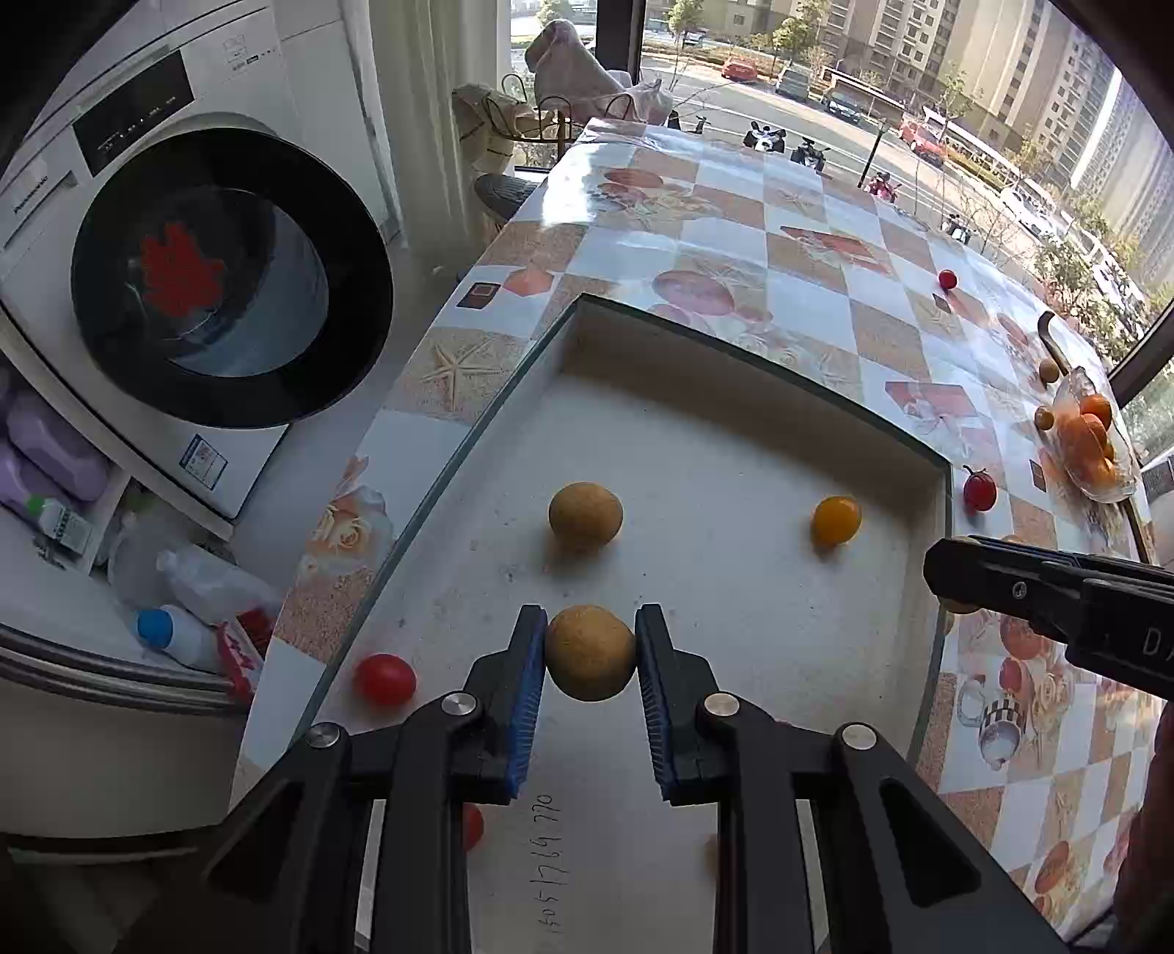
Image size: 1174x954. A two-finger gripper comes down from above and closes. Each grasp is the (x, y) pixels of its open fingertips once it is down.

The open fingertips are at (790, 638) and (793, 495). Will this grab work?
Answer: No

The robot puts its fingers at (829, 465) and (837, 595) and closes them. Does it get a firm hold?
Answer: Yes

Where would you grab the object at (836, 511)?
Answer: [[803, 488], [857, 562]]

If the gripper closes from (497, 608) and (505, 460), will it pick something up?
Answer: No

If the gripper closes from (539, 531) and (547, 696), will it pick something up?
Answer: No

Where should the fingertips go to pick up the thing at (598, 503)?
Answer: [[525, 522], [644, 530]]

